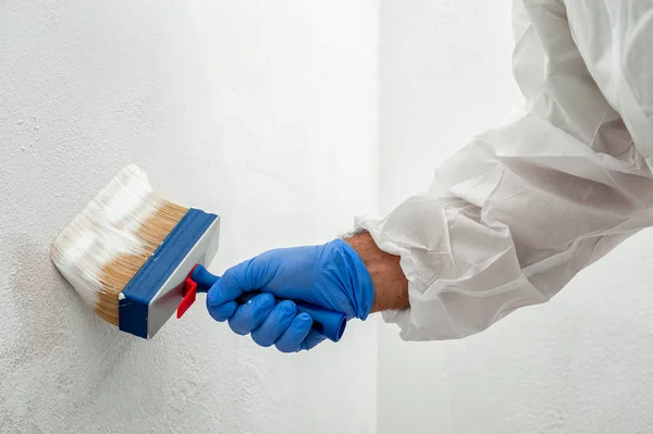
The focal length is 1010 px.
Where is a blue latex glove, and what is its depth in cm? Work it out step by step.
Position in the image: (292, 283)
Edge pixels: (209, 311), (368, 274)
Size in the image = √((368 - 209)² + (311 - 274)²) = 163 px
Real size ≈ 13.7 cm
Depth = focal length × real size / size in the image = 1010 × 13.7 / 163 = 84.9 cm
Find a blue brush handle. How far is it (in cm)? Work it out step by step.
Position in the image: (316, 313)
Edge pixels: (192, 275), (344, 327)
Size in the image = √((344 - 192)² + (327 - 275)²) = 161 px
Real size ≈ 13.2 cm
Depth = focal length × real size / size in the image = 1010 × 13.2 / 161 = 82.8 cm
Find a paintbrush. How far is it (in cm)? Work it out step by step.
Position in the image: (148, 259)
Edge pixels: (63, 228), (344, 326)
Size in the image = √((344 - 63)² + (326 - 228)²) = 298 px
Real size ≈ 23.6 cm
Depth = focal length × real size / size in the image = 1010 × 23.6 / 298 = 80.0 cm
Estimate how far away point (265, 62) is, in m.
1.030
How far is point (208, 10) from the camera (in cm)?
93.4
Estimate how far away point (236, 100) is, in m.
0.972
